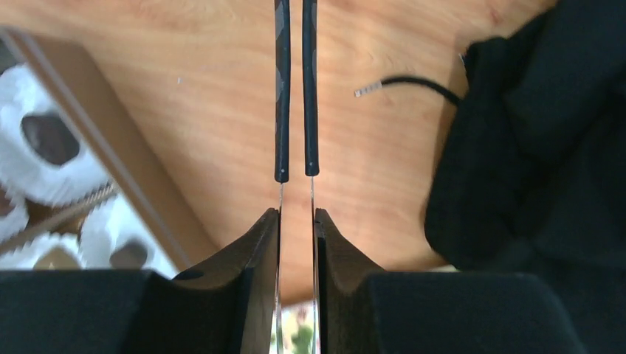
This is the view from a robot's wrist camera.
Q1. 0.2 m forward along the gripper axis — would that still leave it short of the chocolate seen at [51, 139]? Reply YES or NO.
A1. NO

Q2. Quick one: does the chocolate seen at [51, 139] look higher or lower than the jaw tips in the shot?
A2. higher

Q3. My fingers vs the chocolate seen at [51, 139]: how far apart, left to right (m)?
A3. left by 0.164 m

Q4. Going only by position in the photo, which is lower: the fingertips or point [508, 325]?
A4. point [508, 325]

